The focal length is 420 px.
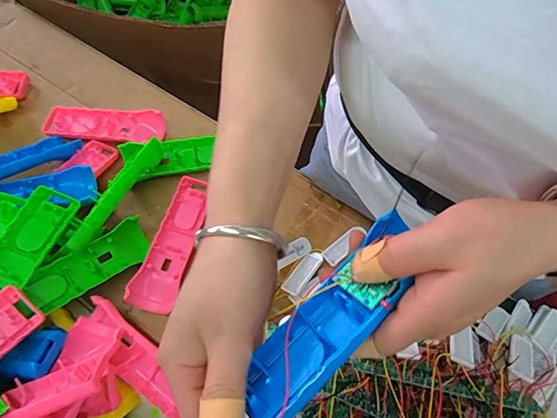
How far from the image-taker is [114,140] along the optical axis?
0.548 m

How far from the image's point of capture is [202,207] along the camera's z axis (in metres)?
0.509

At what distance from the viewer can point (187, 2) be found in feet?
3.372

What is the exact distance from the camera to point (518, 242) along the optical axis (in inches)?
7.91

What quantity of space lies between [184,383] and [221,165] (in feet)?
0.412

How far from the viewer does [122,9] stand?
942 millimetres

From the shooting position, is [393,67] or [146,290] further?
[146,290]

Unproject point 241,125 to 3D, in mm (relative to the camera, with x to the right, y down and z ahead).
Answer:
(-24, -54, 272)

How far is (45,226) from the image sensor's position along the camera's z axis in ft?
1.395

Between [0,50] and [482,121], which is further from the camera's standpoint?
[0,50]

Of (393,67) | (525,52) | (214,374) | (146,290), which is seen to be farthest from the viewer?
(146,290)

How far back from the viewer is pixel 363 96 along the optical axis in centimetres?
31.6

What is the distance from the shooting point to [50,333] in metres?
0.391

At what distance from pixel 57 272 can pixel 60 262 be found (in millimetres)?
11

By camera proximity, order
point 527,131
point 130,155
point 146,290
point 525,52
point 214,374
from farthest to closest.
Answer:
point 130,155 > point 146,290 > point 214,374 > point 527,131 > point 525,52

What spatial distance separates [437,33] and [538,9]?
0.036 meters

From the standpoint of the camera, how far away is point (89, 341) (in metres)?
0.413

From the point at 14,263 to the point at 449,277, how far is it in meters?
0.381

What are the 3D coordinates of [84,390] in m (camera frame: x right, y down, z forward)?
(-0.147, 0.138, 0.341)

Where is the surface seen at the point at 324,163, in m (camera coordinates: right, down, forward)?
(0.052, -0.051, 0.458)

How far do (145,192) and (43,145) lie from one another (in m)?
0.135

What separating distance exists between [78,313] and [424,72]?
418mm

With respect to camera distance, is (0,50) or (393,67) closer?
(393,67)
